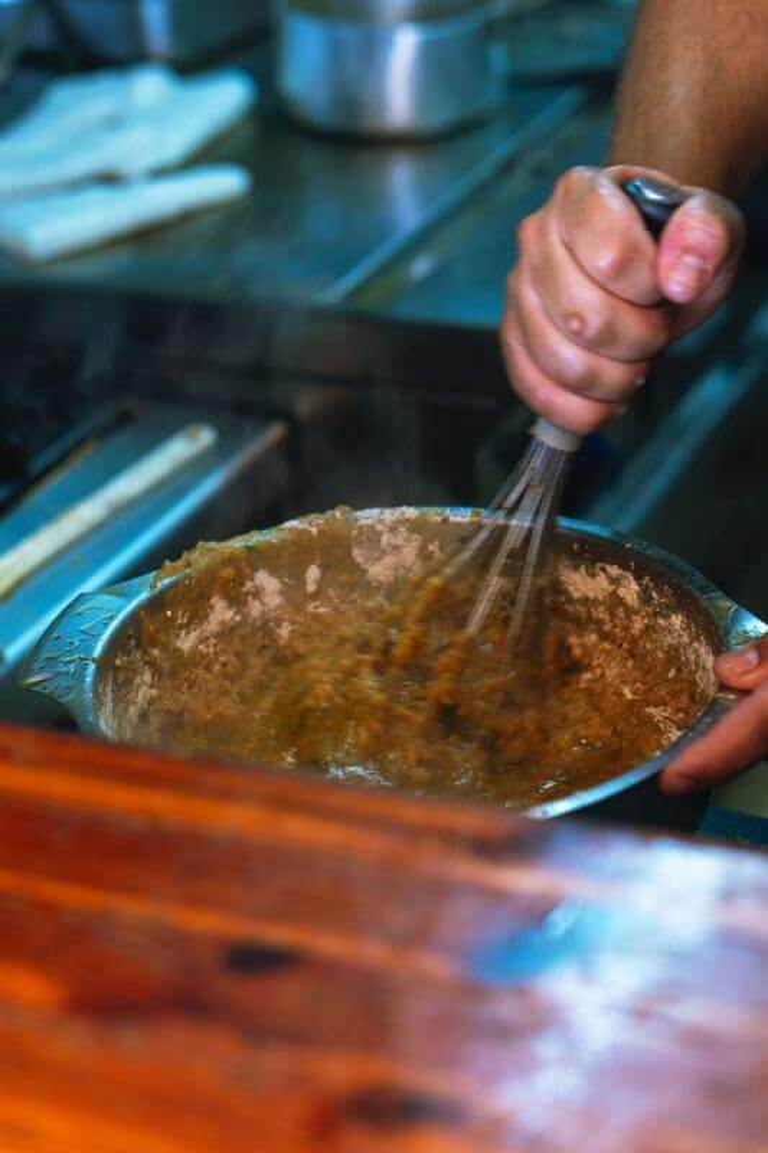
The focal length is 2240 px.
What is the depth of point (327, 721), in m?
1.003
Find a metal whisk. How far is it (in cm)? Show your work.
Position in the image: (539, 479)
Edges: (474, 630), (660, 185)
Apparent size = √((660 - 474)² + (630 - 185)²) = 482 px
True size ≈ 21.8 cm
Depth = focal length · true size / apparent size = 2240 · 21.8 / 482 = 101.3 cm
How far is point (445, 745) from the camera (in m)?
0.993
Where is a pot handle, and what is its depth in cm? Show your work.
Position in the image: (77, 652)
Edges: (54, 699), (139, 578)
Apparent size = √((139 - 54)² + (699 - 578)²) = 148 px
True size ≈ 6.0 cm
Depth = focal length · true size / apparent size = 2240 · 6.0 / 148 = 90.8 cm
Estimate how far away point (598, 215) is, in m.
1.034
